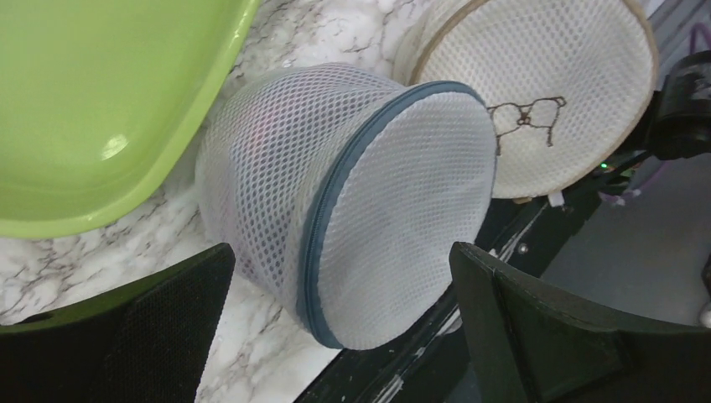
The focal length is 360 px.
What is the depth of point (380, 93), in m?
0.182
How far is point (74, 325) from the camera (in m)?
0.066
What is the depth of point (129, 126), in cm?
24.1
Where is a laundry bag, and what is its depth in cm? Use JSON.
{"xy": [344, 174], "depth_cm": 14.8}
